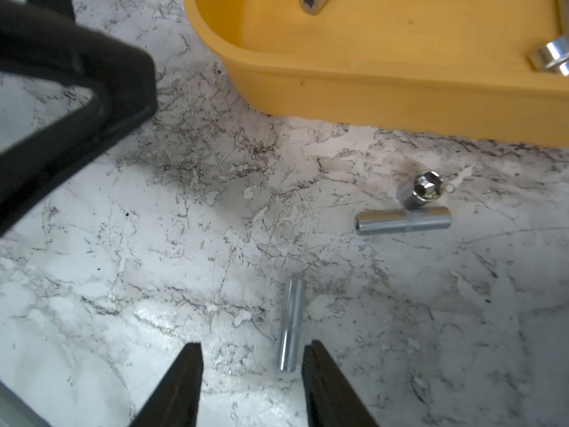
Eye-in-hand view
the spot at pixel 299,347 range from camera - 15.0 cm
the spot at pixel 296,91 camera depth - 13.4 cm
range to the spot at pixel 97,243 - 16.9 cm
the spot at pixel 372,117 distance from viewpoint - 15.0 cm
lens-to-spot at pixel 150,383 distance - 15.1 cm
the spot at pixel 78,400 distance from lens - 15.0 cm
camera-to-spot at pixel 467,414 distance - 14.4 cm
